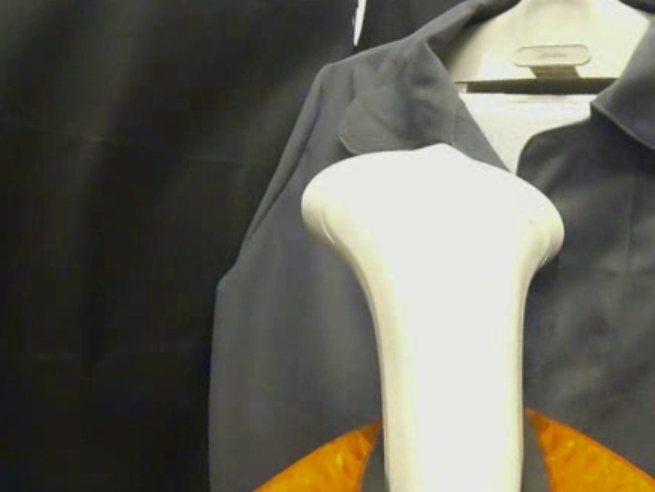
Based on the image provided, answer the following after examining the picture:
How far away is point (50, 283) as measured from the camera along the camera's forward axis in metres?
0.675

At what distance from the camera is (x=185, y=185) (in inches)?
35.52

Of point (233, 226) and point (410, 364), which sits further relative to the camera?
point (233, 226)

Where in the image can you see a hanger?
[552, 29]

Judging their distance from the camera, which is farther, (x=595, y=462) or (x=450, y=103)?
(x=450, y=103)

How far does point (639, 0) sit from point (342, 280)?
30.1cm

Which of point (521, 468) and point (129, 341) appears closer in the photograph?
point (521, 468)

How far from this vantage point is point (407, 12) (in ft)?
3.929

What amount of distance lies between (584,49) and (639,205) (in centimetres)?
12.3

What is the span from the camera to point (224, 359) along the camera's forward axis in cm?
33.3

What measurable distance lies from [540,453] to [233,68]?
1058mm

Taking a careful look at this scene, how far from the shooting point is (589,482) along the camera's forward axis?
0.090 meters

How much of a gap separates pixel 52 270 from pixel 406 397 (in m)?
0.718

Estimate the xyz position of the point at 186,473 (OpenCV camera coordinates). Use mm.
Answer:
(-296, 487, 832)

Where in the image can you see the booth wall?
[5,180]

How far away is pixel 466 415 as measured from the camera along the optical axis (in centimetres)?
10.9

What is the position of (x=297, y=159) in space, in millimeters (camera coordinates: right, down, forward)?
(-24, -73, 366)

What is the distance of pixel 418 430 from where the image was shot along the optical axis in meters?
0.111

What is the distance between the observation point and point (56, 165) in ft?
2.244
